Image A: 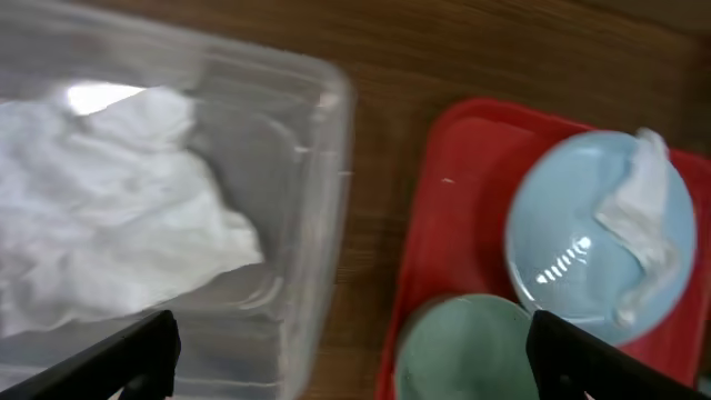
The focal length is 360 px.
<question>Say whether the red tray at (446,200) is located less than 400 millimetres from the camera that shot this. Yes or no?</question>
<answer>Yes.</answer>
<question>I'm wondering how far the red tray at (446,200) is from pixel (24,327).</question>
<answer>About 328 millimetres.</answer>
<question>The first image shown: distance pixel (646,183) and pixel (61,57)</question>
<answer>About 476 millimetres.</answer>
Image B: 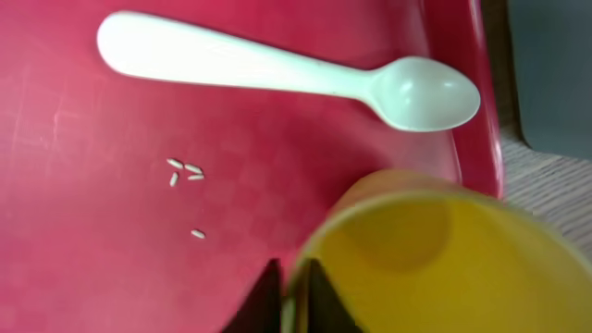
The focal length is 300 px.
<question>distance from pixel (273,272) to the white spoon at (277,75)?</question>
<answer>About 80 millimetres.</answer>
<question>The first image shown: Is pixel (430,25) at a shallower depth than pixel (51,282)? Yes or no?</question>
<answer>No.</answer>
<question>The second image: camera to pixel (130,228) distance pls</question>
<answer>About 135 millimetres.</answer>
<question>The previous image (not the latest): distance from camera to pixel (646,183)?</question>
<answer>About 315 millimetres.</answer>
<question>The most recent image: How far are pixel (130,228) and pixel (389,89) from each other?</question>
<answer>About 132 millimetres.</answer>
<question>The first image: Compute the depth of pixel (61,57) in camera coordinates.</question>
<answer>About 252 millimetres.</answer>
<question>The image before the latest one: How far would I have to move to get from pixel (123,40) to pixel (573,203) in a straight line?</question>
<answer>About 385 millimetres.</answer>
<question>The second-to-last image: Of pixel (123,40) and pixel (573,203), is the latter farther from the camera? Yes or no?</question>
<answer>Yes.</answer>
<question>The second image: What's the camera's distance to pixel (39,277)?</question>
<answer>About 134 millimetres.</answer>
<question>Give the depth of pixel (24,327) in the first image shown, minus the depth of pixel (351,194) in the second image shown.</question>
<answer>109 millimetres.</answer>
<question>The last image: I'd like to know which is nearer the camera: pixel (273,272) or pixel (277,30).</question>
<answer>Pixel (273,272).</answer>
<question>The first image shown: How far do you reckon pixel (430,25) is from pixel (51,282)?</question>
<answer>About 346 millimetres.</answer>
